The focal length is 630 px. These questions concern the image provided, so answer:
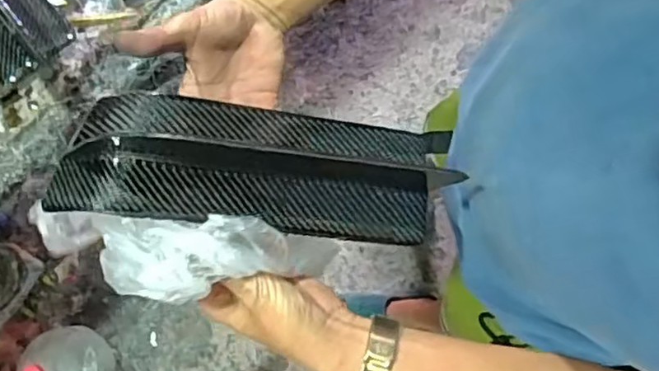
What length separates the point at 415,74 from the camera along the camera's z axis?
1.493 metres

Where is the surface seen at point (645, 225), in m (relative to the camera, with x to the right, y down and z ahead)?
(0.154, 0.019, 0.326)

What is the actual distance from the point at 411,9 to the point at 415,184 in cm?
110.0

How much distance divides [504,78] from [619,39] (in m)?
0.138

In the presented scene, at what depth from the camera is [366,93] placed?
1.492m

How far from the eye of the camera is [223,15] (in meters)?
0.452

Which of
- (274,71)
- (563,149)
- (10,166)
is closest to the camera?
(563,149)

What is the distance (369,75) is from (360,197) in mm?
1045

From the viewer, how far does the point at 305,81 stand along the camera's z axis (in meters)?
1.479

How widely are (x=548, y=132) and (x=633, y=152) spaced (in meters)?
0.075

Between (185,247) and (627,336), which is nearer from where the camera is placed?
(627,336)

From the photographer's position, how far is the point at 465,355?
1.419 feet

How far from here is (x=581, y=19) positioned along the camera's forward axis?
376 millimetres

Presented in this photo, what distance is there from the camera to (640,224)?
32.9 cm

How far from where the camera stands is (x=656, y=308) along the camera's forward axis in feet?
1.068

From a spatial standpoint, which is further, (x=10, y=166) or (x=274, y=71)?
(x=10, y=166)

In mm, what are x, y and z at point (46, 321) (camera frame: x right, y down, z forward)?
(-618, 296, 1333)

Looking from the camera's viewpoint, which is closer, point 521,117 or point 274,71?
point 521,117

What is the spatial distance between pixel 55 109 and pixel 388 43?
3.062 feet

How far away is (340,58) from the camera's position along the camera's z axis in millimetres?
1482

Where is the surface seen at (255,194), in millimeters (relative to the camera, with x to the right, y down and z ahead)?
(-54, 6, 455)

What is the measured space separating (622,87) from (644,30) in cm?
2.9

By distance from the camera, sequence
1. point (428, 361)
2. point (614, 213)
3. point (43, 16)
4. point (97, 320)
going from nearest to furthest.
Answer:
point (614, 213) < point (428, 361) < point (43, 16) < point (97, 320)
